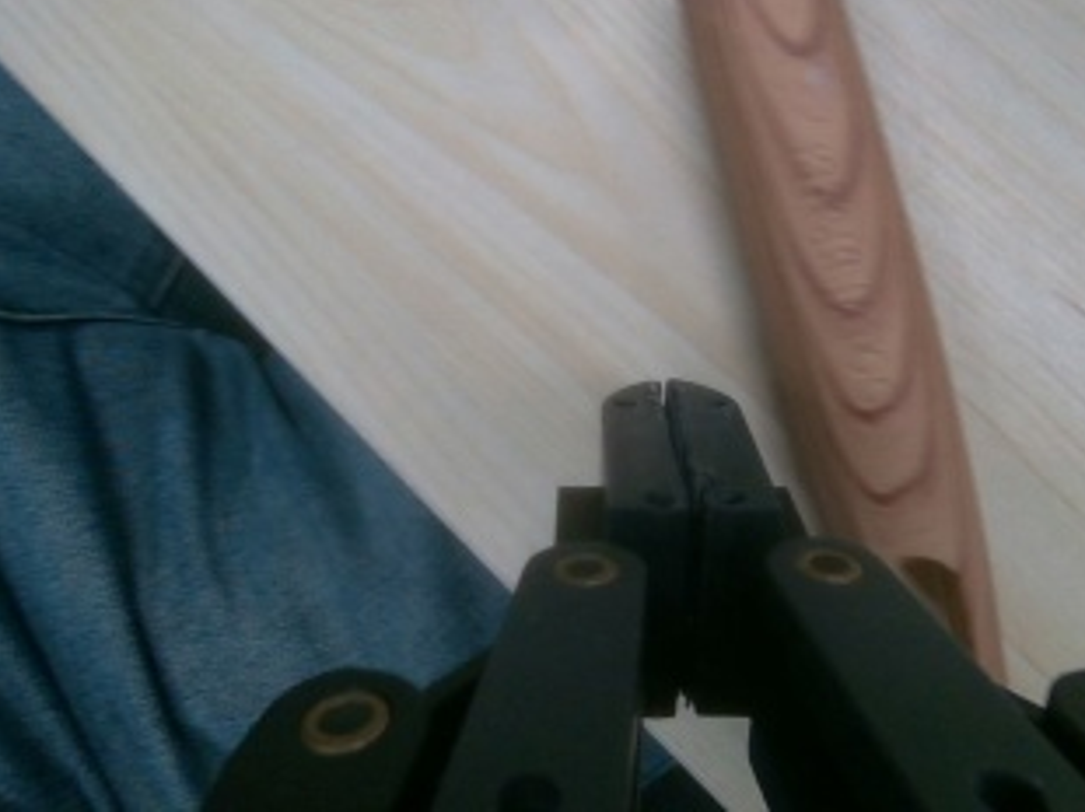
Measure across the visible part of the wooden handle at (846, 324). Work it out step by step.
Physical span ≈ 2.6 cm
Edge pixels: (763, 346), (929, 303)
Span in pixels = sqrt((929 - 763)^2 + (346 - 303)^2) = 171 px
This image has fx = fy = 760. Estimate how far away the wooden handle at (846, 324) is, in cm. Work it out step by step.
Distance = focal length * physical span / span in pixels = 760 * 2.6 / 171 = 11.6 cm
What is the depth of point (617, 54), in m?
0.13
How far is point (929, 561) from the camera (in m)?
0.10
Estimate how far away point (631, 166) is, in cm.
12.9
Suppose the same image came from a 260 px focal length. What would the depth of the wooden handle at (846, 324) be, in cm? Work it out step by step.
Distance = focal length * physical span / span in pixels = 260 * 2.6 / 171 = 4.0 cm
